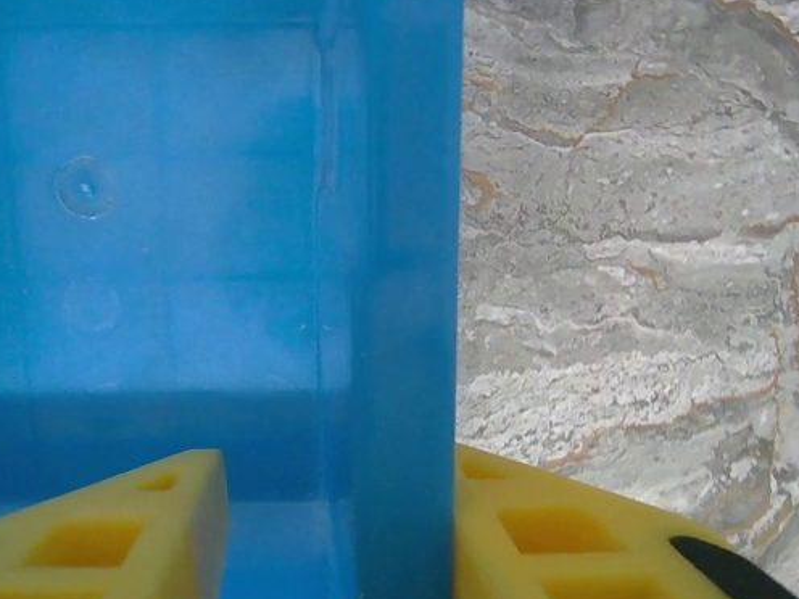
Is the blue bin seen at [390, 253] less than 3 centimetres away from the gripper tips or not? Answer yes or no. No
